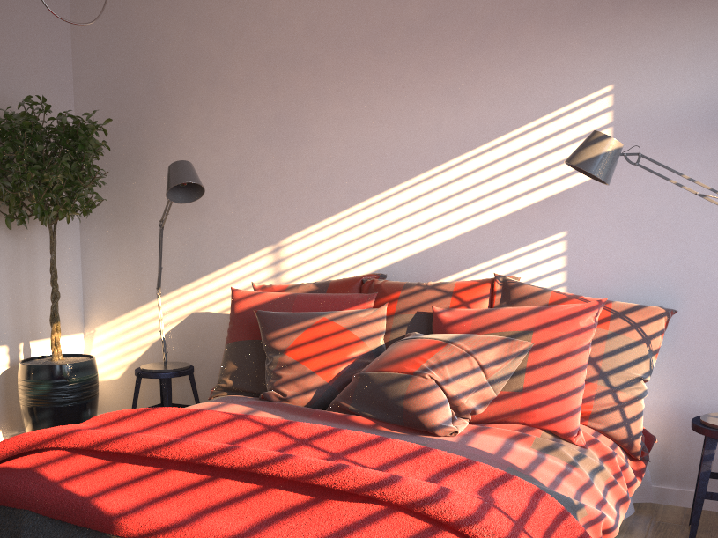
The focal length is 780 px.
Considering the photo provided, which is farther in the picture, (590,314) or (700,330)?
(700,330)

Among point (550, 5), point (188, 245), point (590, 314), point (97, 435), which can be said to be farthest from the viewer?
point (188, 245)

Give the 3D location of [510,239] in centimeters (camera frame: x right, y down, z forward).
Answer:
(72, -14, 377)

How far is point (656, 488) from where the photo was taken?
3.51 meters

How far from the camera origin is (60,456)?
7.71 ft

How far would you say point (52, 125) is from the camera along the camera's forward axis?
444 cm

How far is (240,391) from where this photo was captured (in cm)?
354

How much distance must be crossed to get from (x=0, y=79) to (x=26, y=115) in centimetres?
52

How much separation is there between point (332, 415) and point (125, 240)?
95.1 inches

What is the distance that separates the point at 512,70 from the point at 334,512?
8.19 feet

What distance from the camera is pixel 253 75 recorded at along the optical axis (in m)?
4.37

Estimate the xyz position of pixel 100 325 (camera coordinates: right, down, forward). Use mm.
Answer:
(-1670, 364, 4972)

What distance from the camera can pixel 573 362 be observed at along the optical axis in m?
3.00

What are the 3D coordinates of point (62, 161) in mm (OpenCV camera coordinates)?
(-1534, -557, 4008)

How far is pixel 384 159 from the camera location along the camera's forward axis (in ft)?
13.2

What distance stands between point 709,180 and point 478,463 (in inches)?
74.4

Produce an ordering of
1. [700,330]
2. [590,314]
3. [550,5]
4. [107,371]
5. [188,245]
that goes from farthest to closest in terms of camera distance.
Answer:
1. [107,371]
2. [188,245]
3. [550,5]
4. [700,330]
5. [590,314]

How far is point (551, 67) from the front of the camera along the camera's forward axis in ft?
12.0

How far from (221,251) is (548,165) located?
1912 millimetres

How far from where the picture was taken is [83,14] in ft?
16.1

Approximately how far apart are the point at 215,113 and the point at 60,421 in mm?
1939

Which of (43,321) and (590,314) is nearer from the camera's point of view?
(590,314)

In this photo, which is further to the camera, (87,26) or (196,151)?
(87,26)
